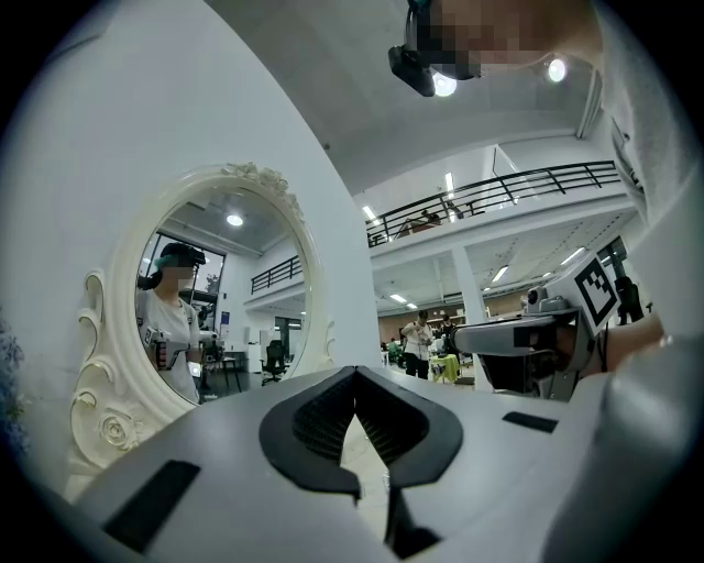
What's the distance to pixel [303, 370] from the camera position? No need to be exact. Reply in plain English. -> The photo places pixel [303, 370] at a depth of 525 mm.
